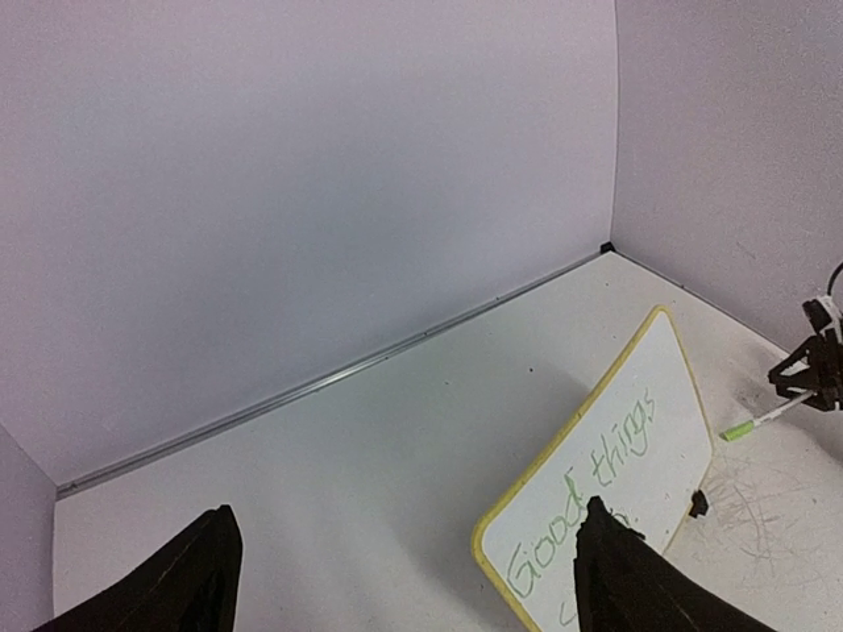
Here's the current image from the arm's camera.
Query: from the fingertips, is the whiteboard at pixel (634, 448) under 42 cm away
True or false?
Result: true
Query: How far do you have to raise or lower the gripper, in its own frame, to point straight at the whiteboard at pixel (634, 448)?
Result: down by 16.2 cm
